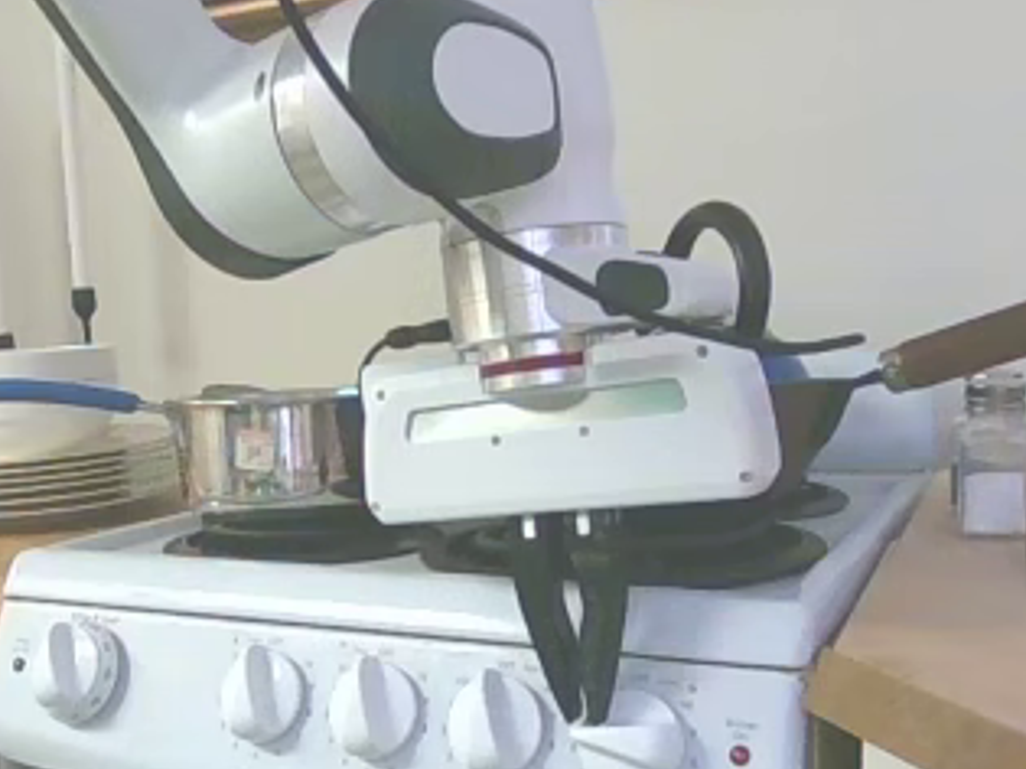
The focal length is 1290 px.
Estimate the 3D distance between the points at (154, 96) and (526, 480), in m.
0.23
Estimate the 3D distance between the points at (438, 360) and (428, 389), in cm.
2.0
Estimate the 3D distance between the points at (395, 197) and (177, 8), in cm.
14.0
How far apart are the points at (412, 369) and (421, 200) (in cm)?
13.1
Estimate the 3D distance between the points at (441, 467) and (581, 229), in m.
0.13
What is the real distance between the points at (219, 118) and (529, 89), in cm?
12.9
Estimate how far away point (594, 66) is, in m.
0.57
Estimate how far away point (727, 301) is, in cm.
55.6
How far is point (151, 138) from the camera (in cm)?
55.8
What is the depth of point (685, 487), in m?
0.55
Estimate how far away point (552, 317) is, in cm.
55.4
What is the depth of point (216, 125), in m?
0.54
